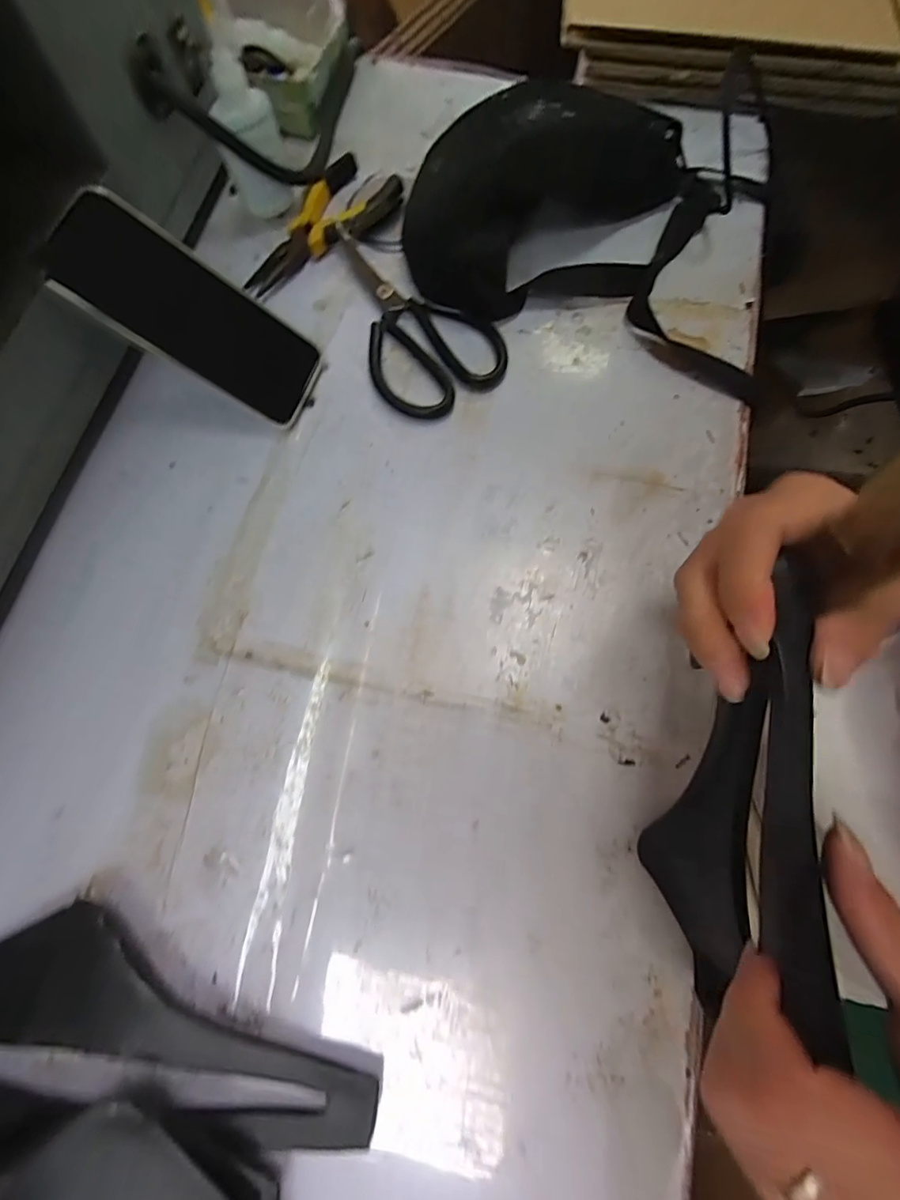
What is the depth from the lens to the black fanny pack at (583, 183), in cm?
39.3
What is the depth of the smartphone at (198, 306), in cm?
34.1
